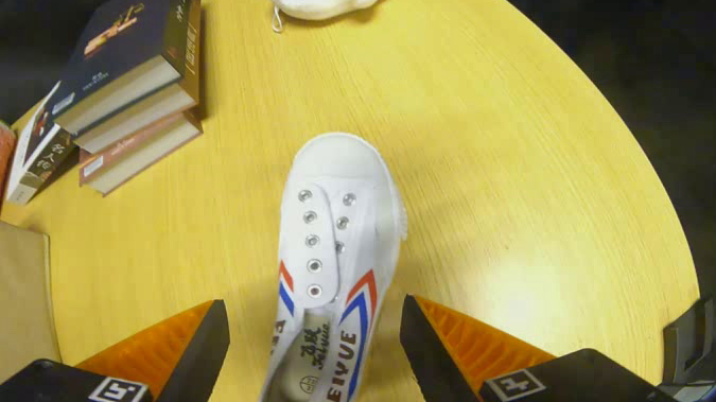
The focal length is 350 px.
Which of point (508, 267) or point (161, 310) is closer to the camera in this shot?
point (508, 267)

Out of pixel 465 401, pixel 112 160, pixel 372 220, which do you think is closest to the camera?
pixel 465 401

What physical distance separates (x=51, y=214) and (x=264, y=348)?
427mm

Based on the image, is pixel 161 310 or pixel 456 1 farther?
pixel 456 1

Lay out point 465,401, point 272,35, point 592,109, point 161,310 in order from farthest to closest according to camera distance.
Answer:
point 272,35 → point 161,310 → point 592,109 → point 465,401

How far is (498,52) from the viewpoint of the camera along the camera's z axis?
0.971ft

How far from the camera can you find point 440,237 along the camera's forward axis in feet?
0.833

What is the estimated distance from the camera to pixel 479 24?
0.314m

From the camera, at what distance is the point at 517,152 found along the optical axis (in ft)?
0.852

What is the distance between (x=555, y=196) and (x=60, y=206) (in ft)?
2.000

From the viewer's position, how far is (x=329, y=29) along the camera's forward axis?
36.8cm

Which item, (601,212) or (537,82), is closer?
(601,212)

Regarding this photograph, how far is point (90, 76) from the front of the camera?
259 mm

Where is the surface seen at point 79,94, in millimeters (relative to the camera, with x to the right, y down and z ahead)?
(-278, -117, 251)

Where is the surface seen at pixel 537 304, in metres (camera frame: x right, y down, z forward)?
(0.130, 0.088, 0.217)

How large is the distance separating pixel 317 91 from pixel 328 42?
0.274 feet

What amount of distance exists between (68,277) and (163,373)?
0.412 meters

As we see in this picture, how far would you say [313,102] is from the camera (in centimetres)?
33.3

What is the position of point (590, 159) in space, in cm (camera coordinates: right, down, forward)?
(19.3, -3.3, 23.9)

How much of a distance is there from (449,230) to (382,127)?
0.392 feet

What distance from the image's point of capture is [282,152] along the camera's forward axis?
32.0 centimetres

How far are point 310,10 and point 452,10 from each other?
166 mm

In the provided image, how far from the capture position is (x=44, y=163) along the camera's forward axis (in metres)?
0.354
